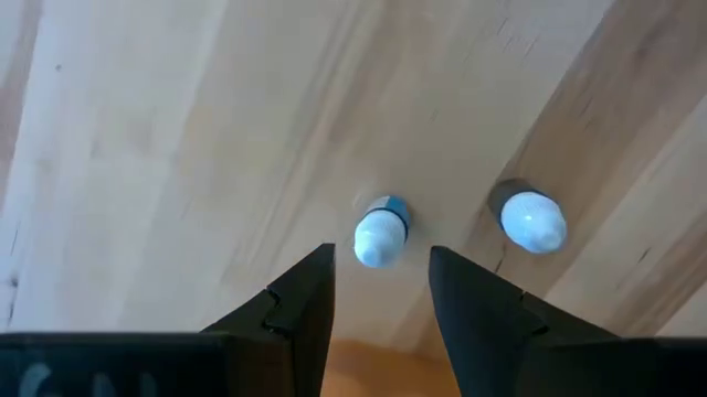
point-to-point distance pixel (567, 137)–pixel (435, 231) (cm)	6.4
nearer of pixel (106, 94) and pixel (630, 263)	pixel (630, 263)
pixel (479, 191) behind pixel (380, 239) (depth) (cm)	3.0
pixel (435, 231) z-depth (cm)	15.8
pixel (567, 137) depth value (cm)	14.0
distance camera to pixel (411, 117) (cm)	15.0
